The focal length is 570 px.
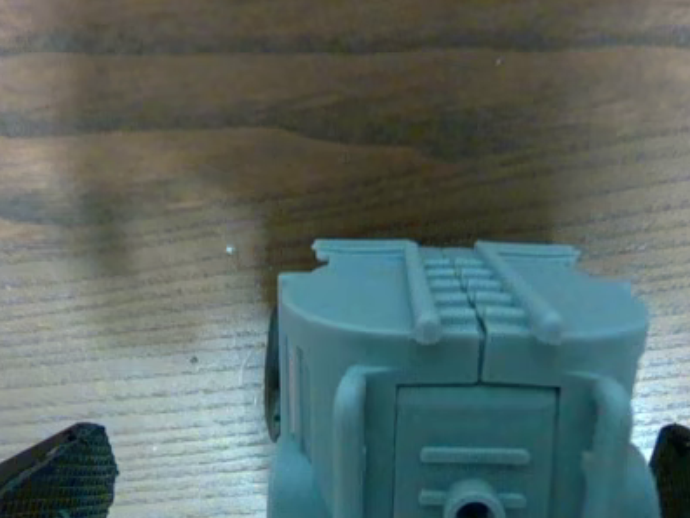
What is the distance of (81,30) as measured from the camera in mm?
120

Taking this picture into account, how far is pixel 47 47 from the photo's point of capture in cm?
12.1

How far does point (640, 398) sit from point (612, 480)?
8.3cm

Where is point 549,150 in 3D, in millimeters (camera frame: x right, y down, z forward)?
(45, -24, 121)

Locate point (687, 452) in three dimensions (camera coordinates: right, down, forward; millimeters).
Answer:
(53, 30, 85)

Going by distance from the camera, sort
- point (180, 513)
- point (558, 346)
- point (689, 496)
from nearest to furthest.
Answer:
point (558, 346)
point (689, 496)
point (180, 513)

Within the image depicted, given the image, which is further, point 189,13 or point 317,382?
point 189,13

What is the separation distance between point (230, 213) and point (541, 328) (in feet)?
0.274

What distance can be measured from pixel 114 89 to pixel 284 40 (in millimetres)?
38

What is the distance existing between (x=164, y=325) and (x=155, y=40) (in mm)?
63

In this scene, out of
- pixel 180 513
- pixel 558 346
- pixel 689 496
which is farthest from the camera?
pixel 180 513

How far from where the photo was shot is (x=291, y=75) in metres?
0.120

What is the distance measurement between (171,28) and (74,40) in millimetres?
21

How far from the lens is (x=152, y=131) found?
0.407ft

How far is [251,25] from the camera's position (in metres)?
0.118

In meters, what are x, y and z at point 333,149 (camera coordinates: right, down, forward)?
(-0.002, -0.024, 0.123)

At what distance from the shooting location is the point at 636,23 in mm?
114

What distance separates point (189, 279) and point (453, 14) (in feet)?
0.268

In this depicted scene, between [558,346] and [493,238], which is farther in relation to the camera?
[493,238]

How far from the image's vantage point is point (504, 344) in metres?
0.061

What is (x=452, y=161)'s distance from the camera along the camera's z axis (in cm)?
12.2

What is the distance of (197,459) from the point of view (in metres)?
0.142
